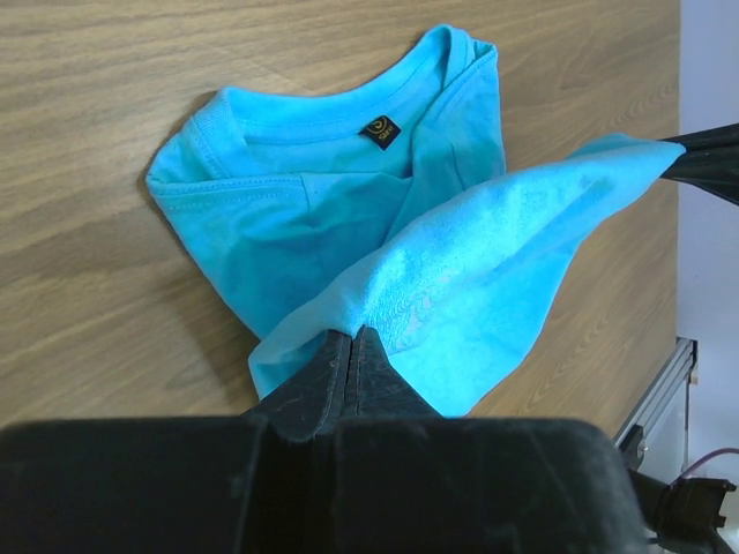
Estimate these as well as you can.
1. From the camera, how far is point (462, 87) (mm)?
290 mm
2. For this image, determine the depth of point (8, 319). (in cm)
16.6 cm
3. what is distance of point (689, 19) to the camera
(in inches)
22.1 in
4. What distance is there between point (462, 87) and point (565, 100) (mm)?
164 mm
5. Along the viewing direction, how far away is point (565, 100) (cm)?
40.1 cm
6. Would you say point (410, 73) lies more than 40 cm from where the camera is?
No
